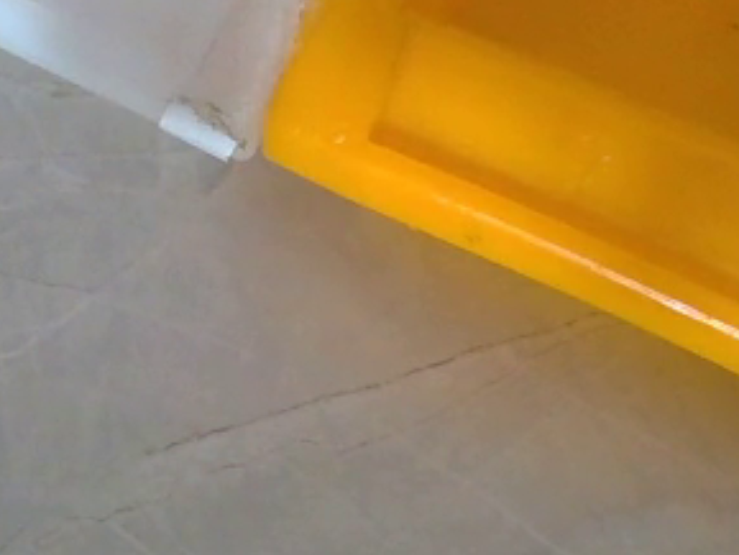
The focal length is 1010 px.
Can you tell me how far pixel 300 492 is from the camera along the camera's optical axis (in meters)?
0.151

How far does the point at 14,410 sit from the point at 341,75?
0.233 ft

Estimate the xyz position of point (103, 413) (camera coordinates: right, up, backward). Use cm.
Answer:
(-4.0, -2.0, -15.4)

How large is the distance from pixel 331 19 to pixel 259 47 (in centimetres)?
1.1

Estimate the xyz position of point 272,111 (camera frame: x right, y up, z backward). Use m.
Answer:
(-0.014, 0.024, -0.140)

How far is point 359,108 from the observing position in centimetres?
13.6

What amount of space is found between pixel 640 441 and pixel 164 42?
95 millimetres

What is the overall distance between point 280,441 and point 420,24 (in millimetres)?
66

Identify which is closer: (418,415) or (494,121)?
(494,121)

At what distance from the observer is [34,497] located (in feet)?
0.482

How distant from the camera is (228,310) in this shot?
16.5 cm

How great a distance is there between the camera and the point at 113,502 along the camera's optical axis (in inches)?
5.82

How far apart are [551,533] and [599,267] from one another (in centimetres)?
4.2

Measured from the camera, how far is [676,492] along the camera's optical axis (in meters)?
0.156

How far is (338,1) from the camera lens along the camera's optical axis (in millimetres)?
131

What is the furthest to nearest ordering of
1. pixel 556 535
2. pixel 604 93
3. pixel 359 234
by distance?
pixel 359 234 → pixel 556 535 → pixel 604 93

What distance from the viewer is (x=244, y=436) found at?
154mm

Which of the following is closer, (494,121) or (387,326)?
(494,121)

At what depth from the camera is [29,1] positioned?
5.93 inches

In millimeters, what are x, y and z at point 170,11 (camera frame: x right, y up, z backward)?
(-29, 39, -143)

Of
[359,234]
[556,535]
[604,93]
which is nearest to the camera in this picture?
[604,93]

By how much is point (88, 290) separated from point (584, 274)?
8.0 centimetres
